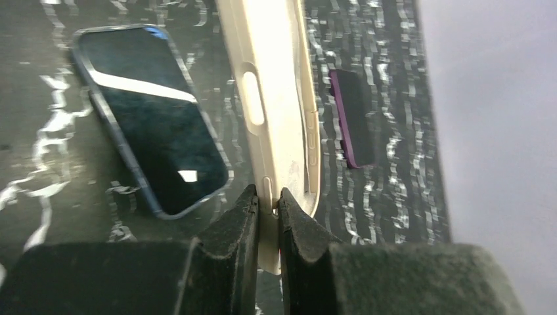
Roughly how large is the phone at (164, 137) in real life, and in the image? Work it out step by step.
True size ≈ 15.0 cm
Endpoints: (112, 26), (196, 206)
Size in the image = √((196 - 112)² + (206 - 26)²) = 199 px
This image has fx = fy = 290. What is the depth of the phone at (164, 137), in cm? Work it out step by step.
Distance from the camera = focal length × true size / size in the image = 290 × 15.0 / 199 = 21.9 cm
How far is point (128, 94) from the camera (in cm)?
20.8
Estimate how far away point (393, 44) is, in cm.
57.6
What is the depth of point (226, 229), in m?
0.089
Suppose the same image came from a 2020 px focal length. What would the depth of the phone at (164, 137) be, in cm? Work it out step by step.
Distance from the camera = focal length × true size / size in the image = 2020 × 15.0 / 199 = 152.3 cm
